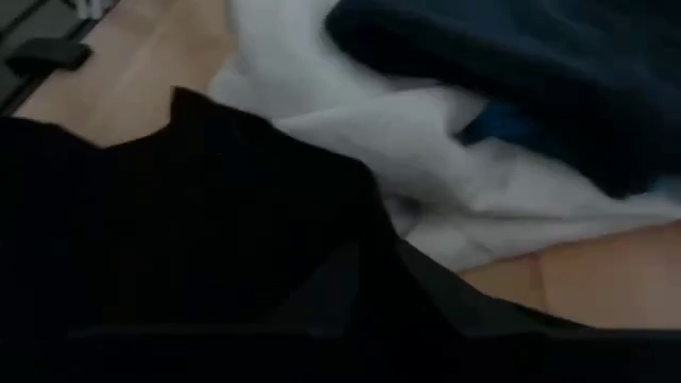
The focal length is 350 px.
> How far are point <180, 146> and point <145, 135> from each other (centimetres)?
3.6 cm
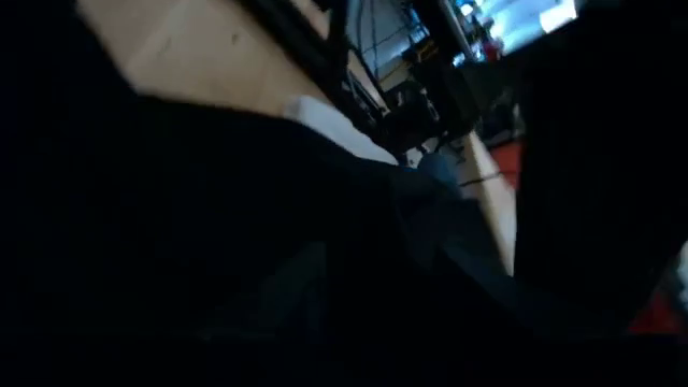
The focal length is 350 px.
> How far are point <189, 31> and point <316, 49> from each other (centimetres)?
16.2 cm
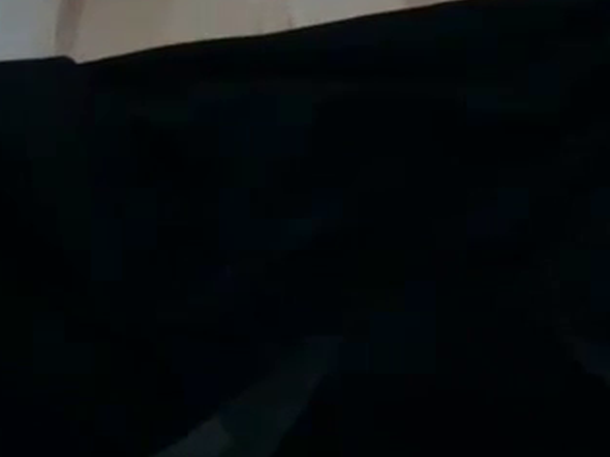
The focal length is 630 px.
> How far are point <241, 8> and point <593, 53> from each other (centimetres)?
13.7 cm
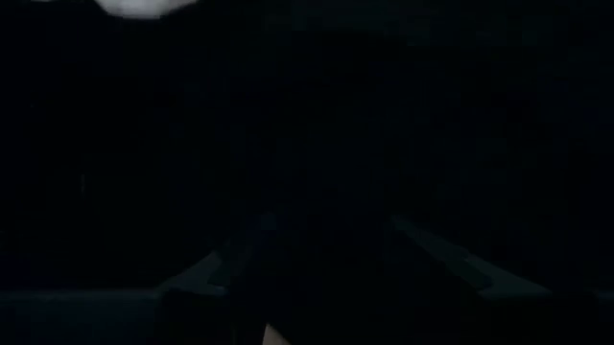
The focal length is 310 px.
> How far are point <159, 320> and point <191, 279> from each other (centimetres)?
2.7 cm
